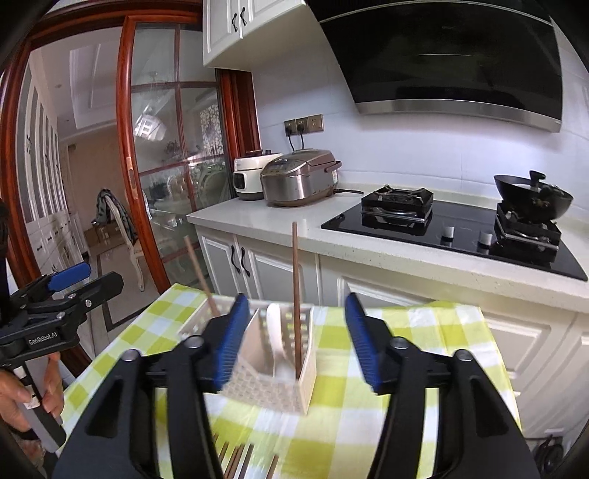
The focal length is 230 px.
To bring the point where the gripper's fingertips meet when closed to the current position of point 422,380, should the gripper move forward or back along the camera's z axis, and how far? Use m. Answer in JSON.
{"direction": "back", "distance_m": 0.072}

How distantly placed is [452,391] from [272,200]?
90.4cm

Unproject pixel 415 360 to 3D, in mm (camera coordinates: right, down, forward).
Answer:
(44, 43, 68)

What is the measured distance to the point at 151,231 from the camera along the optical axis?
102.7 centimetres

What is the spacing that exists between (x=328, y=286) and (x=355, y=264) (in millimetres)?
131

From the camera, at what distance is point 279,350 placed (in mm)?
264

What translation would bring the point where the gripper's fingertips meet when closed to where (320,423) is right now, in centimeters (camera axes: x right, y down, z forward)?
(3.2, 20.4, 10.3)

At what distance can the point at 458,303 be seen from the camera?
39.1cm

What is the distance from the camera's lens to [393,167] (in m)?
0.92

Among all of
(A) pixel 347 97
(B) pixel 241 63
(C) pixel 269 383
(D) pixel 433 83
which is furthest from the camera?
(B) pixel 241 63

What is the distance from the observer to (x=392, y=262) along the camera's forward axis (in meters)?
0.45

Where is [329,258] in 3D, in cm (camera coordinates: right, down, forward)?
(8.8, 4.0, 59.7)

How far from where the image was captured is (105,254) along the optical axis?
3311 mm

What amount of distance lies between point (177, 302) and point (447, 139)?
43.73 inches

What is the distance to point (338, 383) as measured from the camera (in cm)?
29.2

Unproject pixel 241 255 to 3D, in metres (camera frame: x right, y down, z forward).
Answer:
(-0.214, 0.049, 0.881)

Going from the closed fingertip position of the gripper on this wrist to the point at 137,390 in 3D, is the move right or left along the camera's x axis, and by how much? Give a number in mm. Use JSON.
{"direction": "left", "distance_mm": 55}

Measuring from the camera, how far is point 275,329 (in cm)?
26.2

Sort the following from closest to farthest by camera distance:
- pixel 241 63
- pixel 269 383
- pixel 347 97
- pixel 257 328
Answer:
pixel 269 383, pixel 257 328, pixel 347 97, pixel 241 63

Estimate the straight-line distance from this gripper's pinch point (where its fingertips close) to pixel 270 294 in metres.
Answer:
0.76

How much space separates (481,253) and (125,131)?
4.679 feet

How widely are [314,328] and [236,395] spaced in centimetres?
19.9

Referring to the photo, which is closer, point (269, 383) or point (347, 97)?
point (269, 383)

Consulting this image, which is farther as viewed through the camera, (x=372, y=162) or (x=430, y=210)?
(x=372, y=162)

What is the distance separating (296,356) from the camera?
244 mm

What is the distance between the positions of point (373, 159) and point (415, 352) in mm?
1038

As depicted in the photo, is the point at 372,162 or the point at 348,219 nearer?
the point at 348,219
